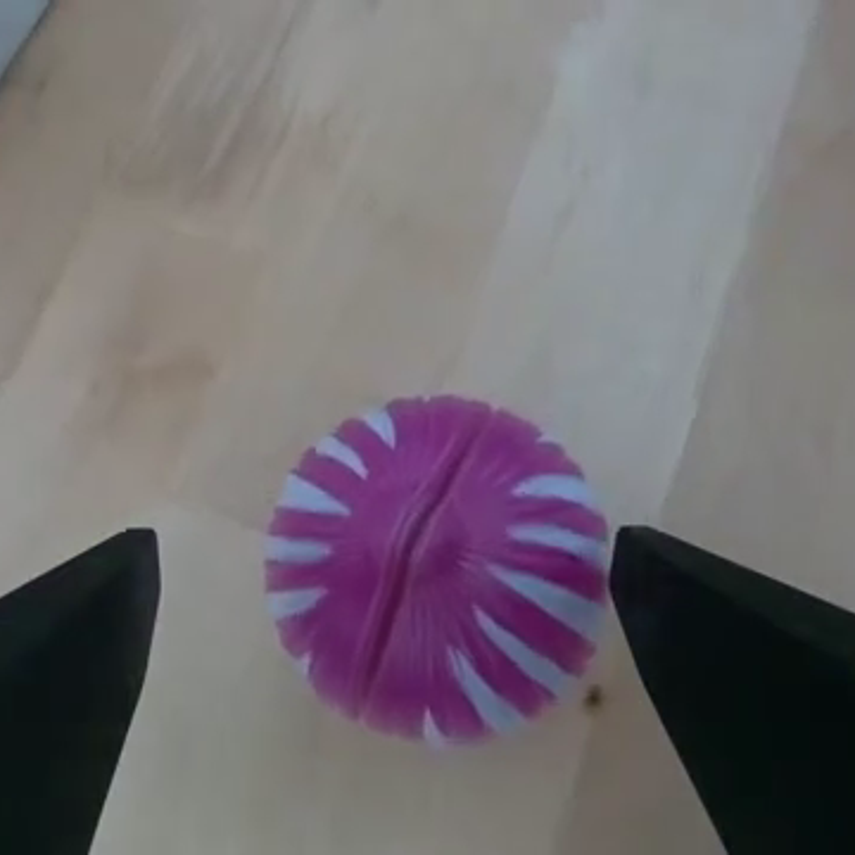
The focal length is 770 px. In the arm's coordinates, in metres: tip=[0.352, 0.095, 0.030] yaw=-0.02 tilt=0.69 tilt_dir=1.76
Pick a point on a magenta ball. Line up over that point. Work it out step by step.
Magenta ball: pixel (435, 554)
Where the gripper would land: (393, 569)
Gap right in the image: about 0.007 m
Gap up in the image: about 0.002 m
Image right, in the arm's axes = (cos(yaw), sin(yaw)) = (cos(-0.02), sin(-0.02)) = (1.000, -0.020)
Image up, in the arm's axes = (-sin(yaw), cos(yaw)) = (0.020, 1.000)
Move = gap right * image right + gap up * image up = 0.007 * (1.000, -0.020) + 0.002 * (0.020, 1.000) = (0.007, 0.002) m
Target = tip + move = (0.352, 0.095) + (0.007, 0.002) = (0.359, 0.097) m
Length of the move = sqrt(0.007^2 + 0.002^2) = 0.007 m
Lined up to begin with (within 0.02 m)? 0.007 < 0.02, so yes
